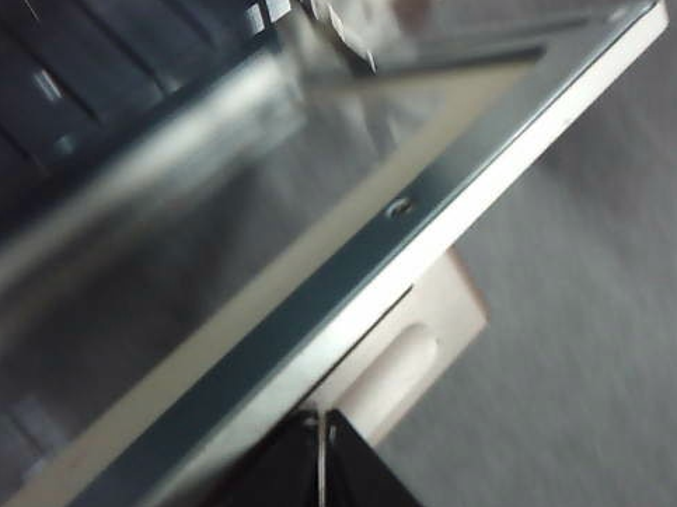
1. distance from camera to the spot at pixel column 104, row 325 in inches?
10.7
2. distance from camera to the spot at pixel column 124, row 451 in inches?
3.9
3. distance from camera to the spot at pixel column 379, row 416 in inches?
5.0
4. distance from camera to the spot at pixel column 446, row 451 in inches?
11.3
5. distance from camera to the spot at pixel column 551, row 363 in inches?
12.2
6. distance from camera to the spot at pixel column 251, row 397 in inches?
3.8
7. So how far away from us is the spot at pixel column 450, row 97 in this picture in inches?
6.4
